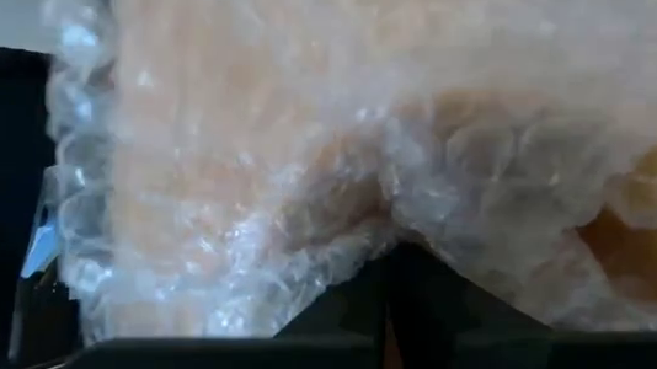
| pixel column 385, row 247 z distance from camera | 9.1 cm |
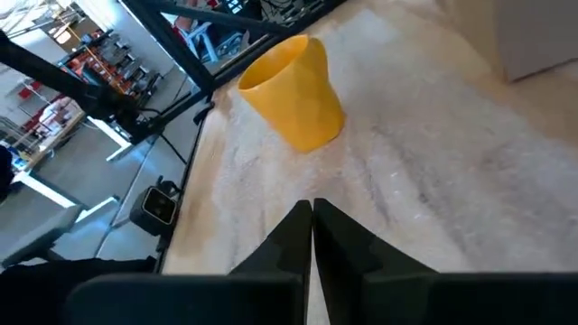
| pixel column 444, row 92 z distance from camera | 27.5 cm |
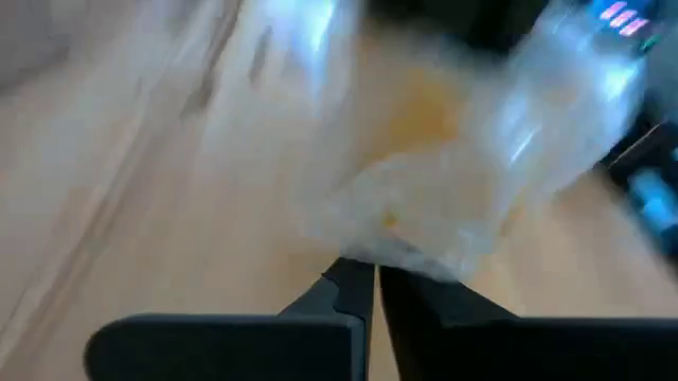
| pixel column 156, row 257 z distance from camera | 15.8 cm |
